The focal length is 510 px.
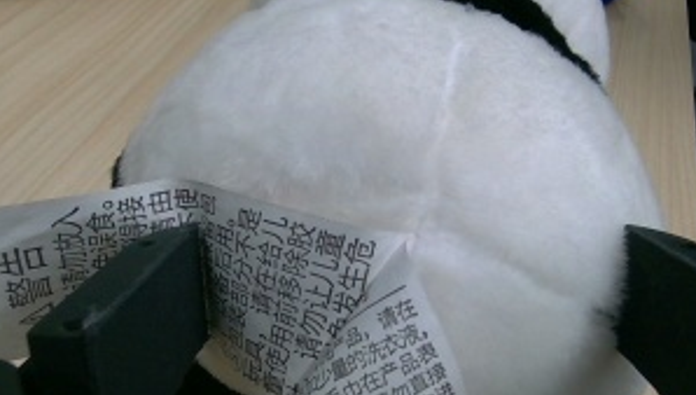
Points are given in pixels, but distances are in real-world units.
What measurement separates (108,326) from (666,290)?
82mm

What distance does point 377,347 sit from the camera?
7.5cm

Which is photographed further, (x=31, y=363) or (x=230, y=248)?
(x=230, y=248)

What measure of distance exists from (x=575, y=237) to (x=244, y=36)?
0.231ft

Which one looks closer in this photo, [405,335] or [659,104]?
[405,335]

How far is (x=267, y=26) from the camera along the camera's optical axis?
0.10 metres

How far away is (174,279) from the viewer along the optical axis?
0.08m

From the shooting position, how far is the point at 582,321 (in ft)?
0.28

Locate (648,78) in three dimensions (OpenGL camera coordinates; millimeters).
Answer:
(191, 75, -317)

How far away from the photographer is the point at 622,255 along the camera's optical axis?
0.09 meters

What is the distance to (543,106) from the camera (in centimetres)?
8.8

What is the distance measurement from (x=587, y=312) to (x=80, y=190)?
7.80 inches

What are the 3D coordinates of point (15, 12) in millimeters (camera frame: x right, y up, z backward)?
(-168, 93, -264)

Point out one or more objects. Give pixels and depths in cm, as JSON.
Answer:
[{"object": "paper label", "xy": [297, 323], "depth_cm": 8.6}]

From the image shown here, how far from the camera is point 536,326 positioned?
8.3cm

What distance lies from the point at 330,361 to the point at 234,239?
0.03 metres

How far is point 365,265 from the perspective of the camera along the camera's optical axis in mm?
80
